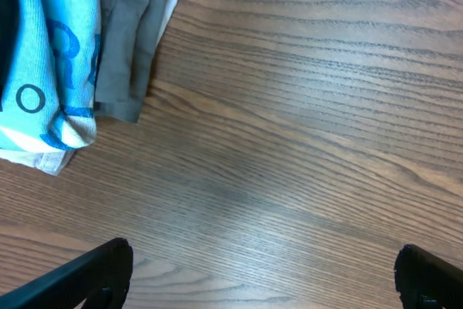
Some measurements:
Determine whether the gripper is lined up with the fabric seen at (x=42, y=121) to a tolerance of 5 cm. No.
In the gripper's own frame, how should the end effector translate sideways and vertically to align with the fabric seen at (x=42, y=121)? Left: 11.4 cm / up: 2.5 cm.
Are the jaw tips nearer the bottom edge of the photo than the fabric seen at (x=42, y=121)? Yes.
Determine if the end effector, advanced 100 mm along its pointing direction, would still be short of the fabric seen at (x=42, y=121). No.
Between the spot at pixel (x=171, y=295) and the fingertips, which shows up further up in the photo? The fingertips.
